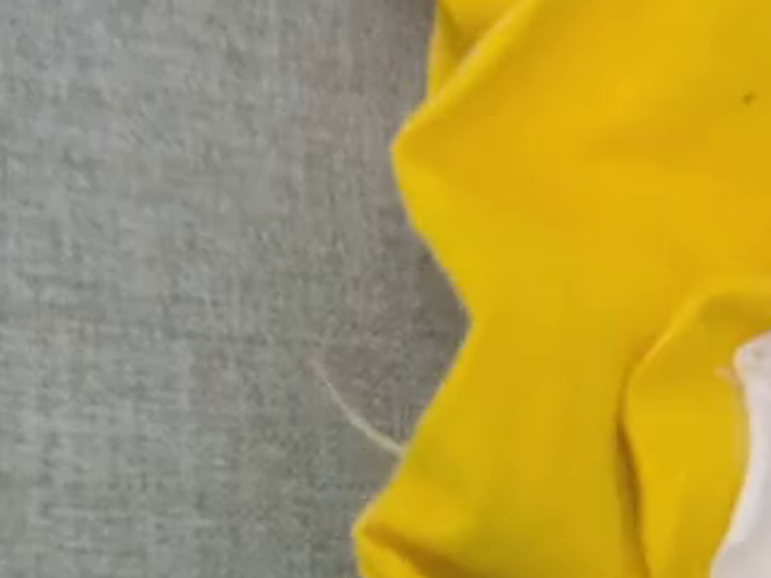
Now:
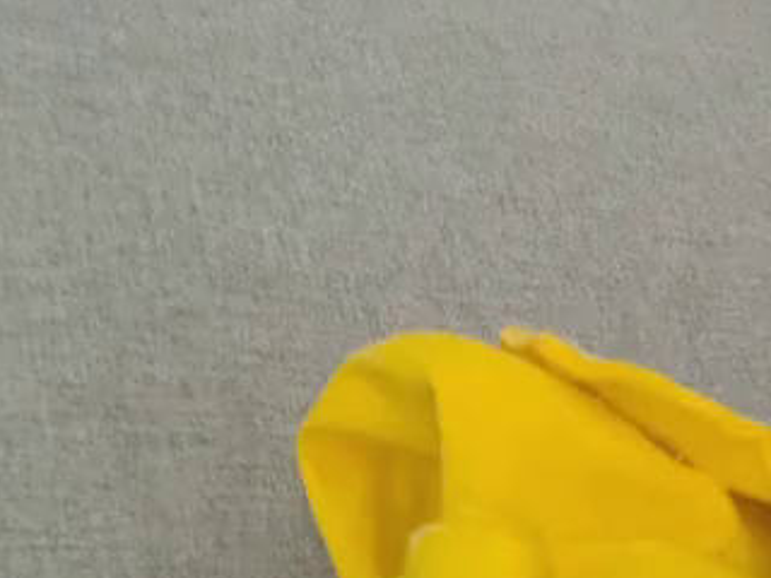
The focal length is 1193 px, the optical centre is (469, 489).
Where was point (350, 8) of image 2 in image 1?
out of view
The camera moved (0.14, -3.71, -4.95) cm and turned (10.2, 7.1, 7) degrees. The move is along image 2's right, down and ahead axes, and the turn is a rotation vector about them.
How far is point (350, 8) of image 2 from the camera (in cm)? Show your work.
Same point in image 1: out of view, so can't triangulate
Estimated depth: about 27.6 cm
